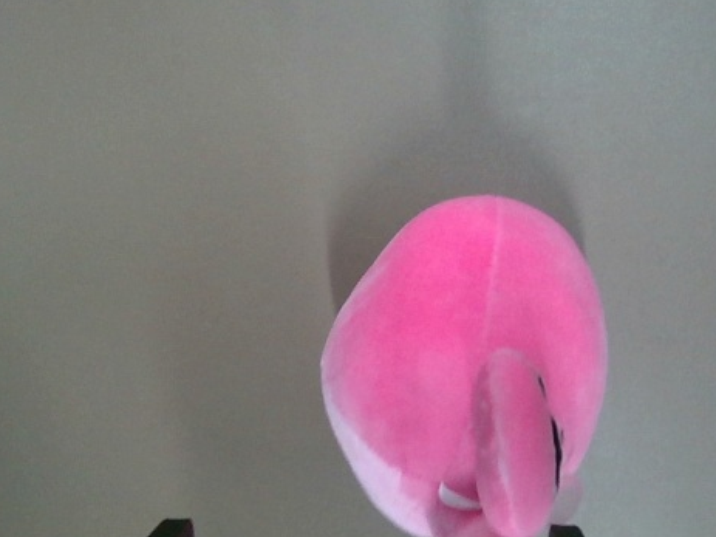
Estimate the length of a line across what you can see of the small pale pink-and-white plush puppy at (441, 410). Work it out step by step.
Physical span: about 13.2 cm
Edge pixels: (321, 361), (577, 467)
Apparent span = sqrt((577 - 321)^2 + (467 - 361)^2) = 277 px
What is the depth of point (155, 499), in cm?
45.7
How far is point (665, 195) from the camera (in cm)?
33.4
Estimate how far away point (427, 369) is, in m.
0.241
